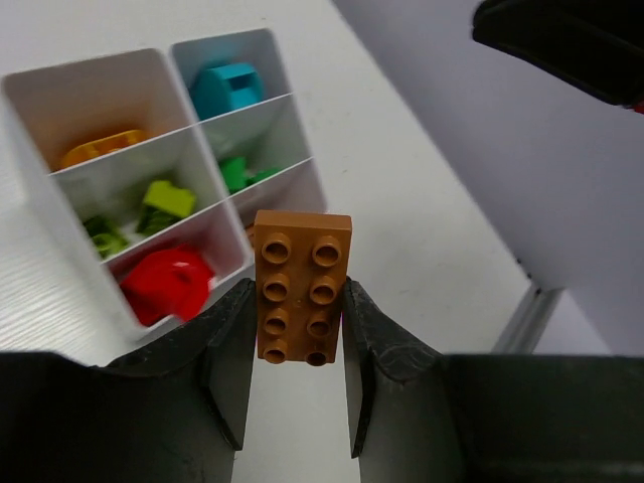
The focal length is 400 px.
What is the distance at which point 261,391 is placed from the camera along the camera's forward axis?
34.4 cm

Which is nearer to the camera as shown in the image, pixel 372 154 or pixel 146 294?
pixel 146 294

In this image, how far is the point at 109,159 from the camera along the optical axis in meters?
0.234

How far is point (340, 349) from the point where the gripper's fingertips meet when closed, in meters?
0.262

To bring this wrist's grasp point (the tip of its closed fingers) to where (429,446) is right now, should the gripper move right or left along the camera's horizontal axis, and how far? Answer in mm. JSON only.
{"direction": "right", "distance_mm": 19}

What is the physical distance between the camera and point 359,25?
0.641 metres

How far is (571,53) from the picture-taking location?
0.186 meters

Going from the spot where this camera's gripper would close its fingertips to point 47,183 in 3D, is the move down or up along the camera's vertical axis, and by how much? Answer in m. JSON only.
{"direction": "up", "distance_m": 0.050}

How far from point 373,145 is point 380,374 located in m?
0.497

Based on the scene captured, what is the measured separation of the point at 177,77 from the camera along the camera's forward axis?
256 millimetres

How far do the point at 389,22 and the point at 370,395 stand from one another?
2.174 ft

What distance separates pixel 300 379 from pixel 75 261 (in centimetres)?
21.3

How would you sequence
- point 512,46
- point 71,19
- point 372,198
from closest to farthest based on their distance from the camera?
point 512,46 < point 71,19 < point 372,198

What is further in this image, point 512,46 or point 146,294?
point 146,294

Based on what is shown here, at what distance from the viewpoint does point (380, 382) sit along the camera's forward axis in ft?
0.207

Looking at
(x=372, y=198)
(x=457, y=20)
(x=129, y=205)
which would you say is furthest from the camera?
(x=457, y=20)

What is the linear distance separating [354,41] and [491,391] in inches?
25.44

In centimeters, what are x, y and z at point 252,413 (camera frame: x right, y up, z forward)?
(-5.3, -14.3, 33.4)

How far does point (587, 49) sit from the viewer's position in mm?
183

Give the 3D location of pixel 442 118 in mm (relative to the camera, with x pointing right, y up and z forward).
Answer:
(205, 204, 631)

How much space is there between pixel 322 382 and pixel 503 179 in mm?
442

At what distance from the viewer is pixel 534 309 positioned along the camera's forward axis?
0.596 m

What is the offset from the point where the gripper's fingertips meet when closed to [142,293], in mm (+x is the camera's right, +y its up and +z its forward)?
(-104, -14, 102)

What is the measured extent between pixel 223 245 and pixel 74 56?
9.14 inches

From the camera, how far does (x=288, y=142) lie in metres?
0.352

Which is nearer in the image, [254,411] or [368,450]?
[368,450]

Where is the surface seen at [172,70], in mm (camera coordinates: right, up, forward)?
(-92, 113, 254)
